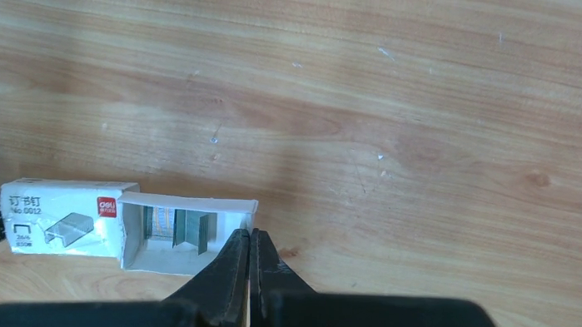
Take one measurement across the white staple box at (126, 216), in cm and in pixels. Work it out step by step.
Actual size ≈ 3.3 cm
Edges: (120, 261), (131, 182)
Size in pixels = √((131 - 120)² + (261 - 182)²) = 80 px
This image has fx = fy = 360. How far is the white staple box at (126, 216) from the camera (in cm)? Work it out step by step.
Depth = focal length × actual size / size in pixels = 360 × 3.3 / 80 = 14.8 cm
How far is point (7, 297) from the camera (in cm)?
18.2
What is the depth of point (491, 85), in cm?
13.5
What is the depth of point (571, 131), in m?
0.137
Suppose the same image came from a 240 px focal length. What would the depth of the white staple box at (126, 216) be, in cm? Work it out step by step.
Depth = focal length × actual size / size in pixels = 240 × 3.3 / 80 = 9.9 cm
